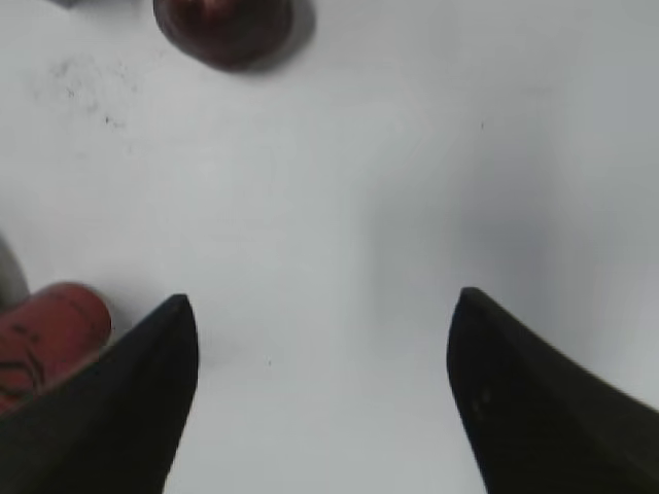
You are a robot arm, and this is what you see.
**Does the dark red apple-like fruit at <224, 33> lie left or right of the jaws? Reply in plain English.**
Aligning the TCP with the dark red apple-like fruit at <224, 33> requires a shift to the left.

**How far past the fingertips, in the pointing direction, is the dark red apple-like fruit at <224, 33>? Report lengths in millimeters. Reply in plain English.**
The fingertips would come level with the dark red apple-like fruit at <224, 33> after a forward move of 157 millimeters.

